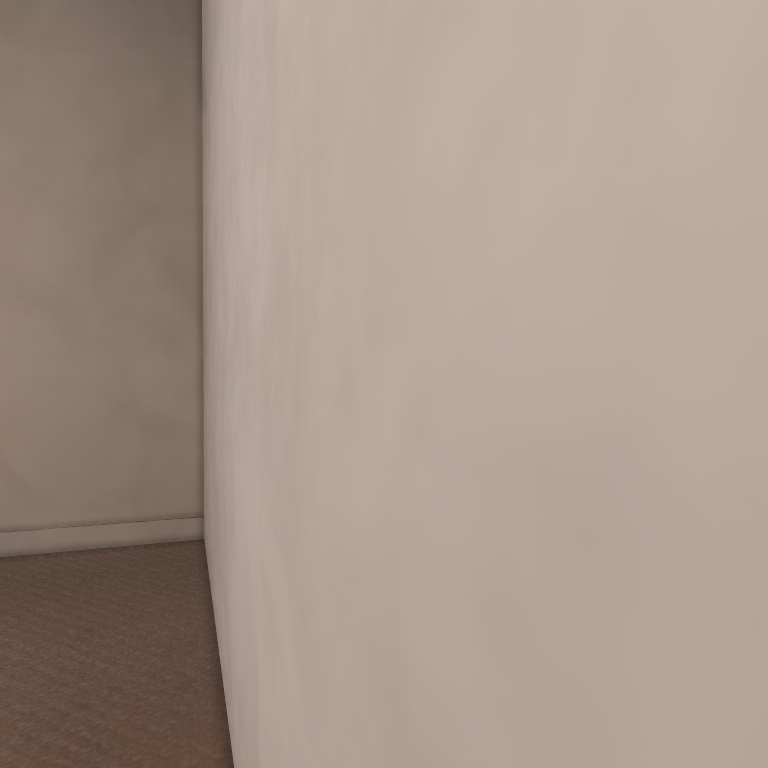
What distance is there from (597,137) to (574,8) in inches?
1.63

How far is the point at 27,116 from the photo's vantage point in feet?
7.502

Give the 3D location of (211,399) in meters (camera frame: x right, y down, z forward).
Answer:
(-0.579, 0.052, 1.987)

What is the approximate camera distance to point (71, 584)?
213.1 cm

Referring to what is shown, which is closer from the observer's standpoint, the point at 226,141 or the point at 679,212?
the point at 679,212

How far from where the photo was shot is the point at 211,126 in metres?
1.873

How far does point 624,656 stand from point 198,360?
2.574 meters

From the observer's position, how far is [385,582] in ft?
1.066

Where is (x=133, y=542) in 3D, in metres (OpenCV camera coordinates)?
(-1.070, 0.677, 2.528)

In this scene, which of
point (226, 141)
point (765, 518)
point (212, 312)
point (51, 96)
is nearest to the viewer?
point (765, 518)

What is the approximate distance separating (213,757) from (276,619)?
828 mm

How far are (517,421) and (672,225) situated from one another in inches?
3.22

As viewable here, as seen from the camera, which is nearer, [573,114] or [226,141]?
[573,114]

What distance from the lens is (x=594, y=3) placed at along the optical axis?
0.160 metres

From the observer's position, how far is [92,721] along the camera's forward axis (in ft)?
4.550

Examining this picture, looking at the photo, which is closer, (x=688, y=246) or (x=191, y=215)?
(x=688, y=246)

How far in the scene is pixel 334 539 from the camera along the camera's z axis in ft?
1.413

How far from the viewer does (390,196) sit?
313mm

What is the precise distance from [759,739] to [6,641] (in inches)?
83.31

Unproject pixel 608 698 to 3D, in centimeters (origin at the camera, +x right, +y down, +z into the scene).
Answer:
(5.9, 8.3, 15.6)

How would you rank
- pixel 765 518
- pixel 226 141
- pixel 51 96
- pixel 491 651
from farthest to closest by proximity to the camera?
1. pixel 51 96
2. pixel 226 141
3. pixel 491 651
4. pixel 765 518

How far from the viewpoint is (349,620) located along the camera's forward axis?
394 mm

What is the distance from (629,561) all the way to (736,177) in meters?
0.092
